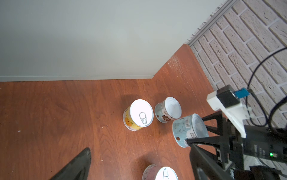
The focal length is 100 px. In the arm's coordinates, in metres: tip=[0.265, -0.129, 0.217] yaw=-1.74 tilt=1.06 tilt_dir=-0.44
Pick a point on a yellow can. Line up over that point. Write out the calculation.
Yellow can: pixel (138, 114)
Spot straight below the gripper: (104, 155)
Gap right in the picture ≈ 0.067 m
Gap up in the picture ≈ 0.093 m
Picture right, in the arm's axes = (cos(yaw), sin(yaw)) = (cos(-1.74), sin(-1.74)) = (-0.168, -0.986)
Picture up, in the arm's axes = (-sin(yaw), cos(yaw)) = (0.986, -0.168)
Move = gap right · picture right + gap up · picture up = 0.067 · (-0.168, -0.986) + 0.093 · (0.986, -0.168) = (0.080, -0.082) m
Target = tip + move = (0.265, -0.129) + (0.080, -0.082) = (0.345, -0.211) m
Distance to move = √(0.080² + (-0.082)²) = 0.115 m
Lined up already (within 0.02 m)? 0.115 ≥ 0.02, so no
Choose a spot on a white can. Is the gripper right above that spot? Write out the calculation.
White can: pixel (168, 109)
Spot straight below the gripper: (104, 155)
Gap right in the picture ≈ 0.179 m
Gap up in the picture ≈ 0.126 m
Picture right, in the arm's axes = (cos(yaw), sin(yaw)) = (cos(-1.74), sin(-1.74)) = (-0.168, -0.986)
Picture up, in the arm's axes = (-sin(yaw), cos(yaw)) = (0.986, -0.168)
Move = gap right · picture right + gap up · picture up = 0.179 · (-0.168, -0.986) + 0.126 · (0.986, -0.168) = (0.094, -0.198) m
Target = tip + move = (0.265, -0.129) + (0.094, -0.198) = (0.359, -0.327) m
Distance to move = √(0.094² + (-0.198)²) = 0.219 m
Lined up (within 0.02 m)? 0.219 ≥ 0.02, so no
